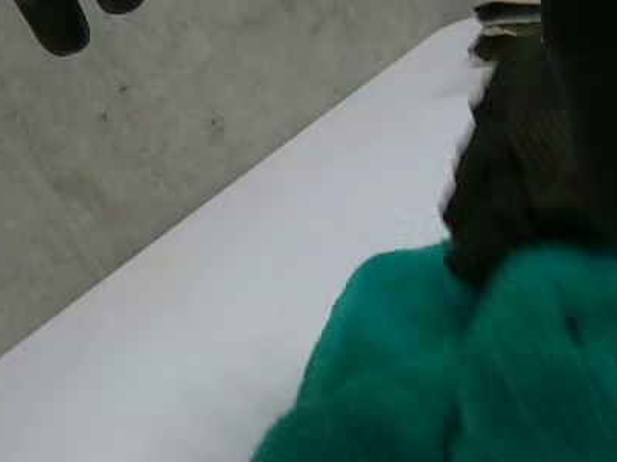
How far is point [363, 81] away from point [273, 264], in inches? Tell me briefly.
distance from point [363, 81] to point [273, 264] is roughly 17.6 inches
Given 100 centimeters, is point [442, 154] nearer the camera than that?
Yes
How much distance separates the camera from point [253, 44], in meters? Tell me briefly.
The camera sees point [253, 44] at a depth of 0.755 meters.
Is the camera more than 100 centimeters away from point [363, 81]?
No
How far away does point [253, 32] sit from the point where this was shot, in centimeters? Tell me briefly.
From the viewpoint of this photo, point [253, 32] is 75.3 centimeters away.
